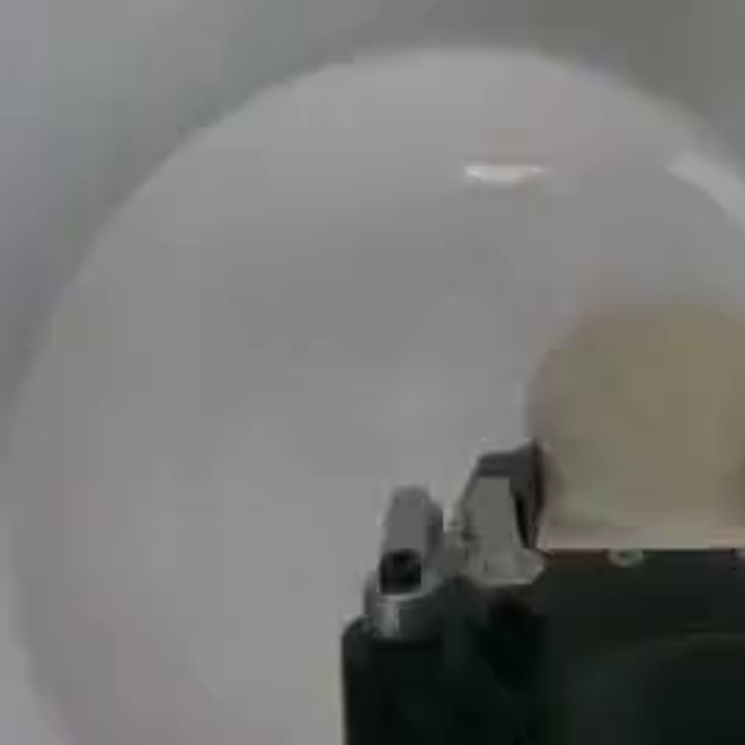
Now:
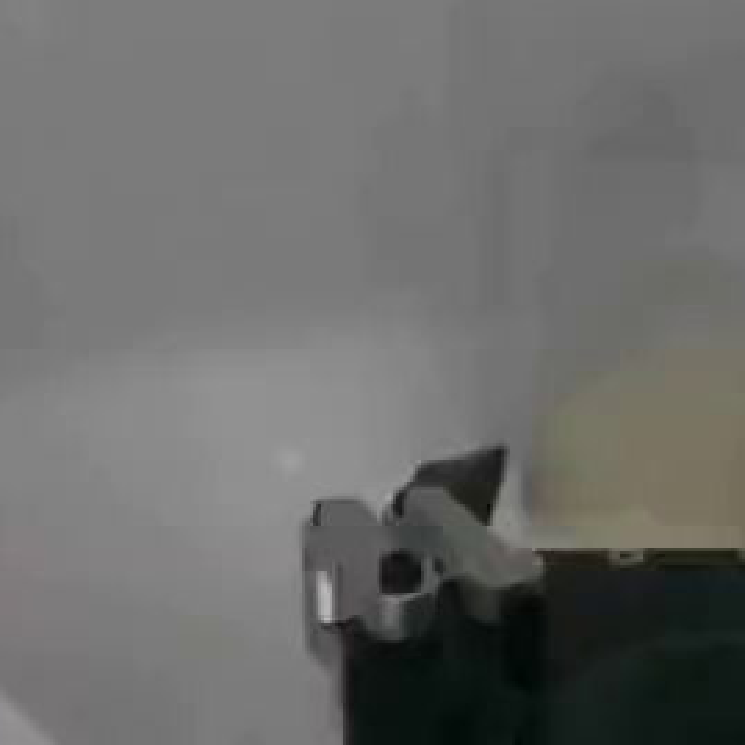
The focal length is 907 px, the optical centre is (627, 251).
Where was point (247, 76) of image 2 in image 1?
[351, 366]
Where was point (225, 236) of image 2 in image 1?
[326, 469]
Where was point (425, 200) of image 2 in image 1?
[459, 448]
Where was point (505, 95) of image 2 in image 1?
[516, 380]
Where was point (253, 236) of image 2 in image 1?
[344, 470]
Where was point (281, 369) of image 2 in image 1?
[354, 559]
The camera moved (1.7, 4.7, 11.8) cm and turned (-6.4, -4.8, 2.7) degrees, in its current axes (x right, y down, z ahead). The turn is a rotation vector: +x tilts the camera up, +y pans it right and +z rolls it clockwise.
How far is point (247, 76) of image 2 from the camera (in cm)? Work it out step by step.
Match in image 1: (351, 366)
Lens distortion: small
Corrected for the turn = (351, 366) rotated by (6.4, 4.8, -2.7) degrees = (437, 273)
Shift in y = 273 − 76 = 197 px
Pixels from centre = 273 − 251 = 22 px
Depth = (focal length × move down − pixels from centre × move ahead) / shift = (907 × 4.7 − 22 × 11.8) / 197 = (4262.9 − 259.6) / 197 = 4003.3 / 197 = 20.3 cm
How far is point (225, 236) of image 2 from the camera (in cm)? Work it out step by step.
Match in image 1: (326, 469)
Lens distortion: small
Corrected for the turn = (326, 469) rotated by (6.4, 4.8, -2.7) degrees = (421, 372)
Shift in x = 421 − 225 = 196 px
Pixels from centre = 421 − 627 = -206 px
Depth = (focal length × move right − pixels from centre × move ahead) / shift = (907 × 1.7 − (-206) × 11.8) / 196 = (1541.9 − (-2430.8)) / 196 = 3972.7 / 196 = 20.3 cm
